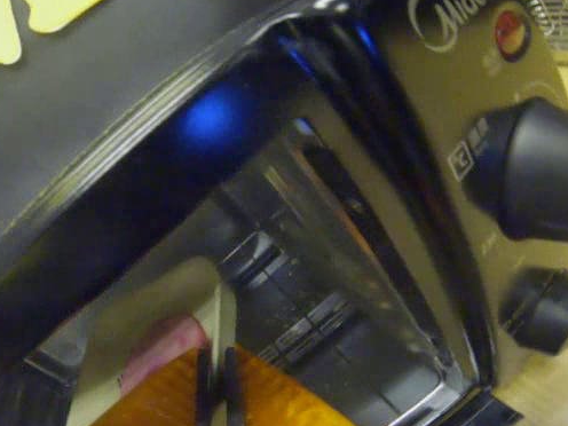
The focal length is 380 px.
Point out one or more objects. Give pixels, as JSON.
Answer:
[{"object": "oven", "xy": [205, 166]}, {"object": "pink food", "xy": [165, 344]}]

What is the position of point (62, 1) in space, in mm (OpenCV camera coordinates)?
(-260, -308, 324)

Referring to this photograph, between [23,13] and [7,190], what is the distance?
0.267m

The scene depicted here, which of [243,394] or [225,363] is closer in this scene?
[243,394]

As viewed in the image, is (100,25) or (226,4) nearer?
(100,25)

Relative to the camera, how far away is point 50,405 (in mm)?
227

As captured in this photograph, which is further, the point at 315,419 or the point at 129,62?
the point at 129,62

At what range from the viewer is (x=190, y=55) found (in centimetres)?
40.7

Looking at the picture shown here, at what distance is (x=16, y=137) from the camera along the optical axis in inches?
13.47

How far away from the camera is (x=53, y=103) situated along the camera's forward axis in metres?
0.353

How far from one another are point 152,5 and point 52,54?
14.6 cm

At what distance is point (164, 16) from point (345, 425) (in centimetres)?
48.2

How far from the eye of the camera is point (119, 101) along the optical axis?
1.270 feet

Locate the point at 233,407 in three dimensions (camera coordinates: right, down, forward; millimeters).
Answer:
(-13, 68, 99)

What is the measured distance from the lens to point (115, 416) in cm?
8.5

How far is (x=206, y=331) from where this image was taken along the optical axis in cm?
15.5

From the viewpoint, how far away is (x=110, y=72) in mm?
374

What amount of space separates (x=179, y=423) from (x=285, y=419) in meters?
0.031
